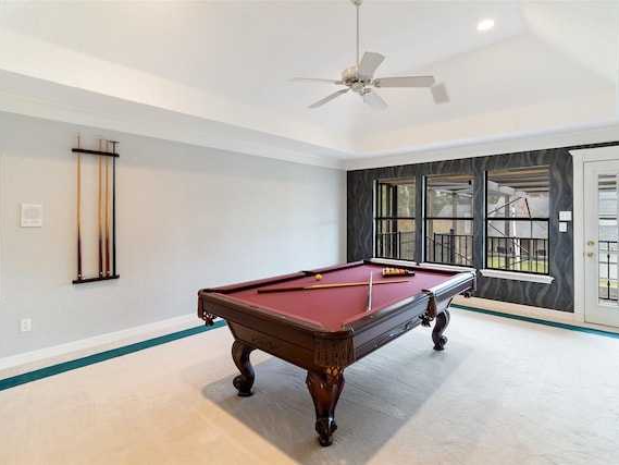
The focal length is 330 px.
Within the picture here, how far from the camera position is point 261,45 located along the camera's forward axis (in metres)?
3.50

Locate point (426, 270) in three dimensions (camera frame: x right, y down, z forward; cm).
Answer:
(133, 43, 382)

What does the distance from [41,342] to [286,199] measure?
12.4ft

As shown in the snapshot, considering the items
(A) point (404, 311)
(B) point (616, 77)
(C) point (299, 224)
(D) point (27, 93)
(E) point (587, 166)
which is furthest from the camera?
(C) point (299, 224)

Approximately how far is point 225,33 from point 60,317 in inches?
132

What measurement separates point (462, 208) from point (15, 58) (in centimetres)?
847

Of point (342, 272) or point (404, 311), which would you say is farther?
point (342, 272)

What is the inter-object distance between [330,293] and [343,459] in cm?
115

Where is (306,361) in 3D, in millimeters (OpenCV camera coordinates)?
(-23, 767, 1978)

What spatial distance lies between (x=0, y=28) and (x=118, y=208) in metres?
1.82

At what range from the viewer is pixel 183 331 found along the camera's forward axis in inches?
159

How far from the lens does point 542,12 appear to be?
3083 millimetres

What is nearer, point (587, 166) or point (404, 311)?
point (404, 311)

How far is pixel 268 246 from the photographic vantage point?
5.40 m

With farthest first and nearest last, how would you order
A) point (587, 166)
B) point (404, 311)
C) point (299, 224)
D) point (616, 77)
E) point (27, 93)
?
point (299, 224), point (587, 166), point (616, 77), point (27, 93), point (404, 311)

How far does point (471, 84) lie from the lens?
4.39 meters

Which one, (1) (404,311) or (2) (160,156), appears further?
(2) (160,156)

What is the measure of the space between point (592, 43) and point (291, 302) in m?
3.62

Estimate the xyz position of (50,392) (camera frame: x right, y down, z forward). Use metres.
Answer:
(-2.10, 1.30, 2.58)

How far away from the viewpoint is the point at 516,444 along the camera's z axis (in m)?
2.12

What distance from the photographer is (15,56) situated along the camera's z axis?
2551 millimetres

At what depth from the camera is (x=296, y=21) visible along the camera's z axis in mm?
3300

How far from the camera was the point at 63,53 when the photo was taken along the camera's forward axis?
2800 mm
